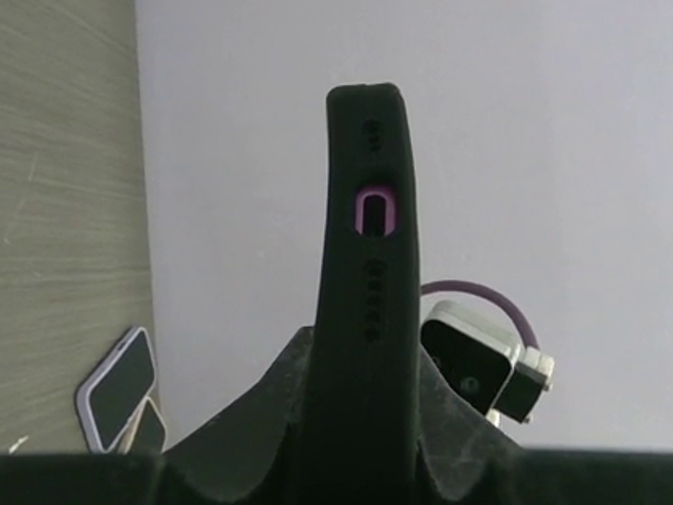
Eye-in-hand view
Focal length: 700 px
Q1. How far from the camera would you say the spot at (485,7) is, in centimetres?
A1. 83.8 centimeters

Q2. Would you say the spot at (546,399) or the spot at (302,370) is farther from the camera?
A2. The spot at (546,399)

Q3. Can you tell me which is farther away, the spot at (403,221) or the spot at (338,29)?
A3. The spot at (338,29)

Q4. Estimate the distance between the camera and the spot at (439,209). Use centimetres.
A4. 84.2 centimeters

Q5. Tell me how far into the scene the spot at (105,53) sits, measured from the camera. Use centimetres.
A5. 79.0 centimeters

